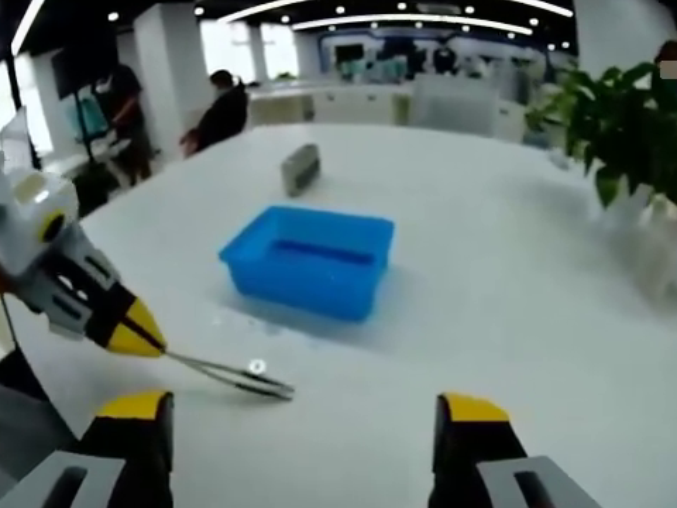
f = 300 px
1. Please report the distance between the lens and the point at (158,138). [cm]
Roughly 333cm.
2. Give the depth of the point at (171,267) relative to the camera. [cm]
Roughly 38cm.
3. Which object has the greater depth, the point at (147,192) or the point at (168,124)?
The point at (168,124).
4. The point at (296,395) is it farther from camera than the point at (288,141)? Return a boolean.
False
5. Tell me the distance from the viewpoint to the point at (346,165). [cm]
Roughly 67cm.
